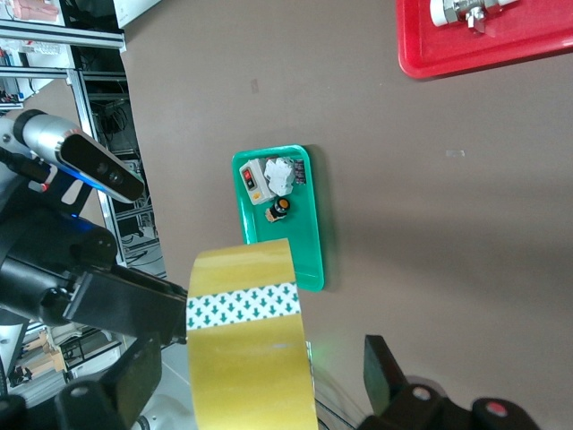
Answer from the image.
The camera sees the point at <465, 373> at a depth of 0.62 m.
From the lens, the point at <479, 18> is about 0.45 m away.
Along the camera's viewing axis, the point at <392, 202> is 0.64 m out.
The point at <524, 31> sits 0.44 m from the camera.
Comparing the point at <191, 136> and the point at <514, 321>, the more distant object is the point at <191, 136>.
